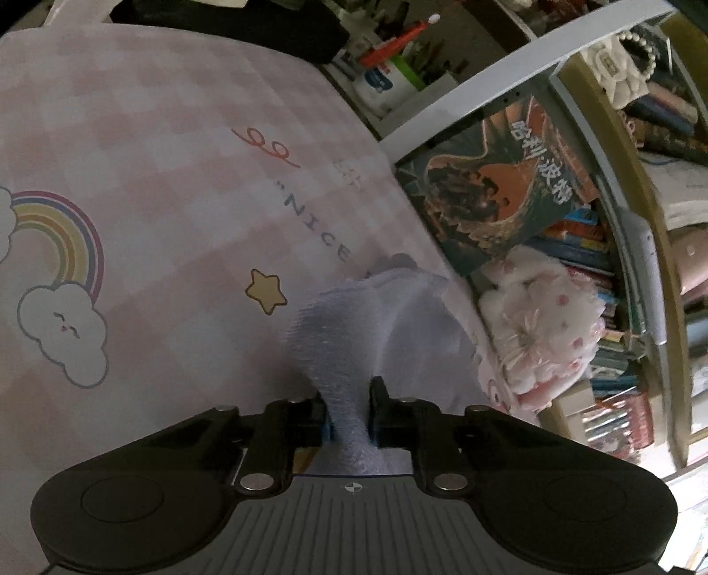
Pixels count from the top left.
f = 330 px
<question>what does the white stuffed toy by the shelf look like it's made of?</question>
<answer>it looks like it's made of soft, plush fabric.</answer>
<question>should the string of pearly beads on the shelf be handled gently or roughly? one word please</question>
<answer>gently</answer>
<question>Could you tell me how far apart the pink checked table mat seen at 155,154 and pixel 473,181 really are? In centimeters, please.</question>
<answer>35.5 cm.</answer>
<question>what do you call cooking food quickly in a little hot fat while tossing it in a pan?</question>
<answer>sautéing</answer>
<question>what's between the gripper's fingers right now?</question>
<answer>a greyish-purple fuzzy cloth</answer>
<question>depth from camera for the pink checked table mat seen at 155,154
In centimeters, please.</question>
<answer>13.7 cm.</answer>
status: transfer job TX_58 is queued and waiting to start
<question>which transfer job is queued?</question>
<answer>TX_58</answer>
